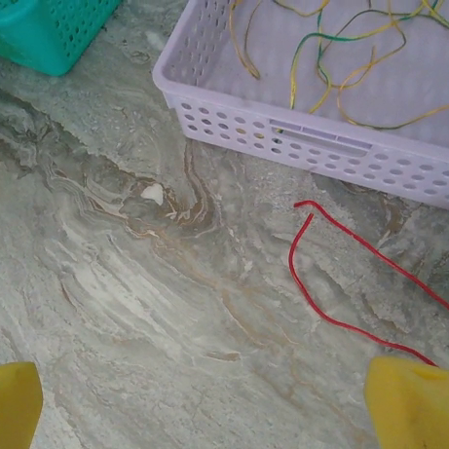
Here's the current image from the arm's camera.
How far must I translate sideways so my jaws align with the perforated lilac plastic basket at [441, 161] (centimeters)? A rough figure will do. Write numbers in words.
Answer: right by fourteen centimetres
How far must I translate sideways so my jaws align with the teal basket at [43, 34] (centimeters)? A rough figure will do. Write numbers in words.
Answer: left by thirteen centimetres
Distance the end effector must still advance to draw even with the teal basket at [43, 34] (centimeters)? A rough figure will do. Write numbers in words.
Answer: thirty centimetres
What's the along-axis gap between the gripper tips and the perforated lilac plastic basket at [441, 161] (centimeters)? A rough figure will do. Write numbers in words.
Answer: fifteen centimetres
